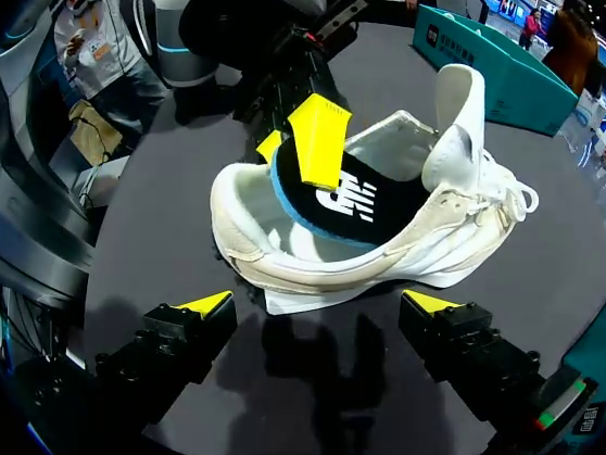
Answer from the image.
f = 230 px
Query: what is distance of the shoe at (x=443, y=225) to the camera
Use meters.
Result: 0.105 m
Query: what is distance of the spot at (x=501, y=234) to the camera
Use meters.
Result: 0.140 m
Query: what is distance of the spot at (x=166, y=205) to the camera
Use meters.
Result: 0.246 m
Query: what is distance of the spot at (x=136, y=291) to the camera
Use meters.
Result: 0.200 m
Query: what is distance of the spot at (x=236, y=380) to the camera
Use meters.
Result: 0.160 m
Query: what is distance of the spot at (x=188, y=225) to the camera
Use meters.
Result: 0.231 m
